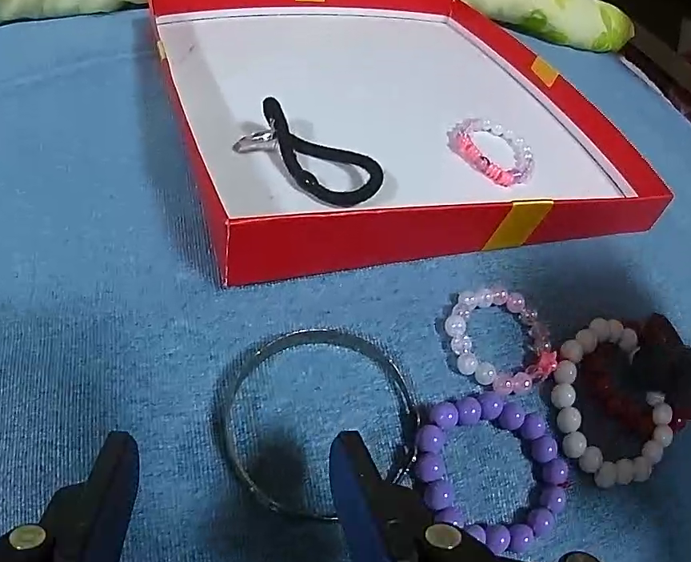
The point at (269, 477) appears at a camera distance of 0.136 meters.
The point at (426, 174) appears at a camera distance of 0.234 meters.
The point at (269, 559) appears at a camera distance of 0.122 meters.
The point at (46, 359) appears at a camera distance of 0.140 meters.
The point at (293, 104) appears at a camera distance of 0.252 meters.
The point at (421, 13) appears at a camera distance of 0.389 meters.
